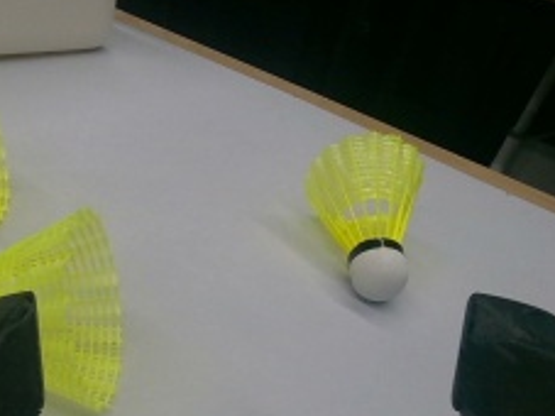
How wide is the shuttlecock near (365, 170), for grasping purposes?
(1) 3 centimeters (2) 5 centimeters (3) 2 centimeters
(2)

